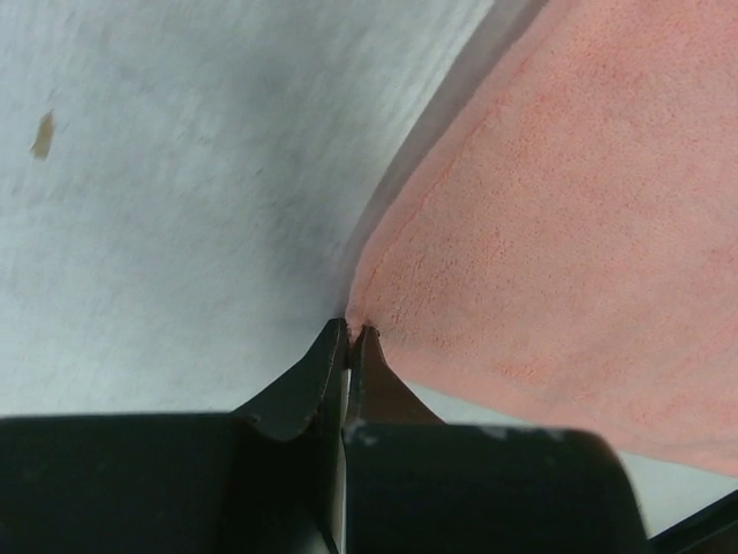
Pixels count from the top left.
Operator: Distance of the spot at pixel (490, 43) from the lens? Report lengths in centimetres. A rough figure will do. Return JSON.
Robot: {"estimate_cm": 11}
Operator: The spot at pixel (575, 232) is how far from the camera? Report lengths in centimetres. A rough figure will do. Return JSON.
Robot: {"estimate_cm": 14}
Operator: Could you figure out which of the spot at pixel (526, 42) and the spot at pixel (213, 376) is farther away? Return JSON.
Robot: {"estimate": "spot at pixel (213, 376)"}
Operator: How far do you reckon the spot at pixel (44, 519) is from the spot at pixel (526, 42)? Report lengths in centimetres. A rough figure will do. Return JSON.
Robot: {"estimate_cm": 12}
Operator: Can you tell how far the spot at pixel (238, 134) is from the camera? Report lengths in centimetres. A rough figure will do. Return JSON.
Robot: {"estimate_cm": 11}
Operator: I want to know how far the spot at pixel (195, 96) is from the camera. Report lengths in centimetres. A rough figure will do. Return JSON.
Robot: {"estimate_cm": 11}
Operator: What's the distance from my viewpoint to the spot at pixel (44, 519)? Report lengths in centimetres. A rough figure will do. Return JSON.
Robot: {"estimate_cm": 3}
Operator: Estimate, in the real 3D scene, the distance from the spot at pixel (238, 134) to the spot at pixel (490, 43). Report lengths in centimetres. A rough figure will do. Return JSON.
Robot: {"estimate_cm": 6}
